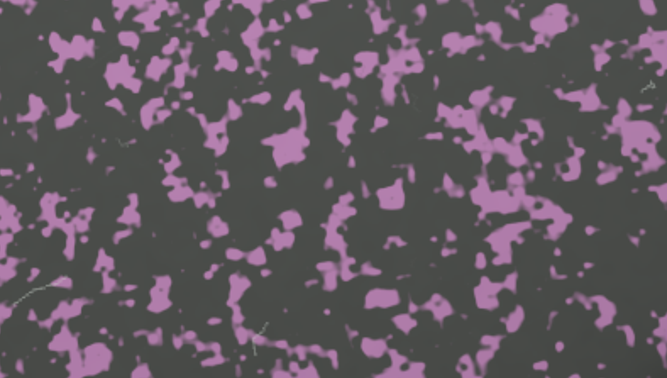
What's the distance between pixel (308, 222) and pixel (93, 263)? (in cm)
4.2 cm

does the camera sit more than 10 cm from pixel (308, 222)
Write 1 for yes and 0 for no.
1

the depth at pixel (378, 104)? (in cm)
21.3 cm

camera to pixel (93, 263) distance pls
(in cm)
21.2 cm

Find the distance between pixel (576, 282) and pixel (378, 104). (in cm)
4.7 cm

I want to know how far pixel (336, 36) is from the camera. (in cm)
21.5 cm

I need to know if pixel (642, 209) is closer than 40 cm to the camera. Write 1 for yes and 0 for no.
1

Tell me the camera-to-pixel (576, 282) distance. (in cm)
20.6 cm

